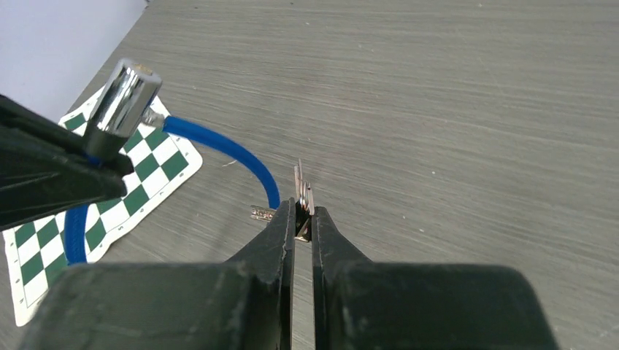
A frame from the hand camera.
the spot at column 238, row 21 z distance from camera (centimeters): 55.9
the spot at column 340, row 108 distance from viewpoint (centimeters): 40.8
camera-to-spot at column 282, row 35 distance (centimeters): 50.5
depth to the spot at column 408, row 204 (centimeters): 32.9
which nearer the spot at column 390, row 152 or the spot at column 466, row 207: spot at column 466, row 207
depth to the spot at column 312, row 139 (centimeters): 40.2
